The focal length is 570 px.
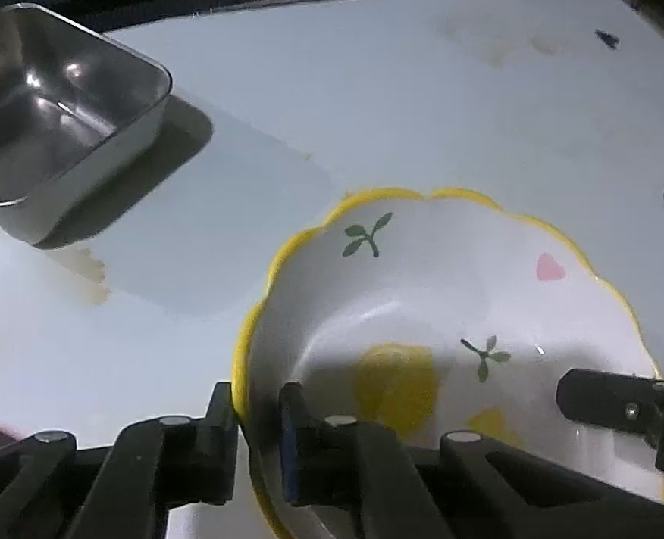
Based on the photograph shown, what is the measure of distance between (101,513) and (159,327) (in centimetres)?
15.7

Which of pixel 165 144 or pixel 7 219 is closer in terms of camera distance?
pixel 7 219

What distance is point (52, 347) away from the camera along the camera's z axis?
0.20 meters

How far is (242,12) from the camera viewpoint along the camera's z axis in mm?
352

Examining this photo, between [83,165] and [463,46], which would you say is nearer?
[83,165]

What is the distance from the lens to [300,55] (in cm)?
33.2

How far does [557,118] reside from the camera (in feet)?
1.13

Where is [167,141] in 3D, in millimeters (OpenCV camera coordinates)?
(-82, -65, 275)

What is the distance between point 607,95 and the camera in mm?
374

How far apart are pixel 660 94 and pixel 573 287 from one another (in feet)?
1.01

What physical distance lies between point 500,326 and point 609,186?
16.4 centimetres

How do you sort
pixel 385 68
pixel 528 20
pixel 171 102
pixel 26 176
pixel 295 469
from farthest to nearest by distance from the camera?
pixel 528 20, pixel 385 68, pixel 171 102, pixel 26 176, pixel 295 469

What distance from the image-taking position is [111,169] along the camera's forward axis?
232 mm

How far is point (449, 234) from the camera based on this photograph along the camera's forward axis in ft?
0.66

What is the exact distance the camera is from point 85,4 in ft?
1.99

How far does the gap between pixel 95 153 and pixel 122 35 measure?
0.514 feet

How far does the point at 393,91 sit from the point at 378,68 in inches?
0.91

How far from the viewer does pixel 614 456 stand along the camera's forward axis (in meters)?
0.19

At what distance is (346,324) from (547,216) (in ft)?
0.49

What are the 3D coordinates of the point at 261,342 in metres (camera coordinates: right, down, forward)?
(-0.021, 0.022, 0.171)

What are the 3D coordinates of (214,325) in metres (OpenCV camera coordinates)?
(-0.047, 0.022, 0.223)

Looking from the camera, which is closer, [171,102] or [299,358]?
[299,358]

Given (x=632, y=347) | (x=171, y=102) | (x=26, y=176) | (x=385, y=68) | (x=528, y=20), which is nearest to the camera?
(x=632, y=347)
